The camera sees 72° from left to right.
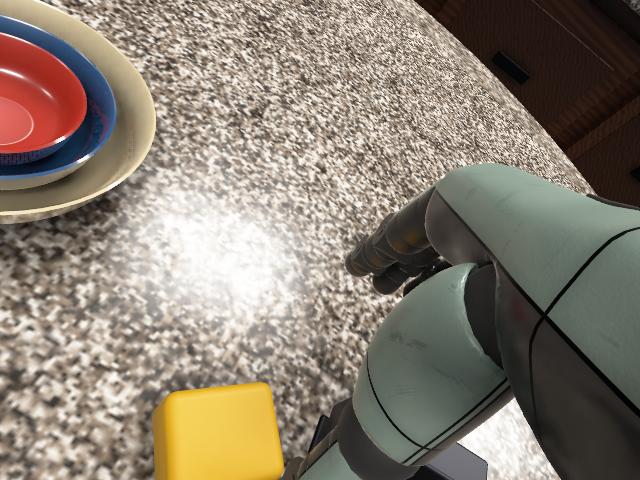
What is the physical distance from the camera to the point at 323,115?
55.9cm

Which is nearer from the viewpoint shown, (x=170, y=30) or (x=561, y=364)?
(x=561, y=364)

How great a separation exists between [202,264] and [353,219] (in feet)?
0.605

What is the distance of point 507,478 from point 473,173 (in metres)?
0.390

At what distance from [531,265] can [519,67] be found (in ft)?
6.181

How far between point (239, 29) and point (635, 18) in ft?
5.342

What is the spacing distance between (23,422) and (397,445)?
25.1 centimetres

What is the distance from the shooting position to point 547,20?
5.175 ft

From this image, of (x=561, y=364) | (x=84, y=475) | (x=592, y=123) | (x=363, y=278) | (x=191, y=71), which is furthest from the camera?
(x=592, y=123)

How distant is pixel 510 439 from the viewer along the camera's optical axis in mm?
428

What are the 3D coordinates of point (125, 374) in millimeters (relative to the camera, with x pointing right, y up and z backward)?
(-129, -89, -292)

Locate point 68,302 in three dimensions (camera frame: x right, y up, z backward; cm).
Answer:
(-17.0, -4.2, -29.8)

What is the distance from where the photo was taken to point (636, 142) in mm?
1747

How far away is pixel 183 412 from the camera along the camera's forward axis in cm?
25.6

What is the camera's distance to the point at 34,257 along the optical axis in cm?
30.3

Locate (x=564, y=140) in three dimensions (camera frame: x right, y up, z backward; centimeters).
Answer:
(104.8, 42.7, -189.5)

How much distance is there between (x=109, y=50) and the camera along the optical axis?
366 mm

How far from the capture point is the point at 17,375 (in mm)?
264

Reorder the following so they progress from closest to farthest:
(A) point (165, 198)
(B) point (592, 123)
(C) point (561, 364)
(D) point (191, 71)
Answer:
(C) point (561, 364) → (A) point (165, 198) → (D) point (191, 71) → (B) point (592, 123)

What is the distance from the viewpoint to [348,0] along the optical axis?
30.69 inches

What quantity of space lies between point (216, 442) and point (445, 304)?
0.216 meters

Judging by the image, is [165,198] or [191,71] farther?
[191,71]

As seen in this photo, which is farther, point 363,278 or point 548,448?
point 363,278
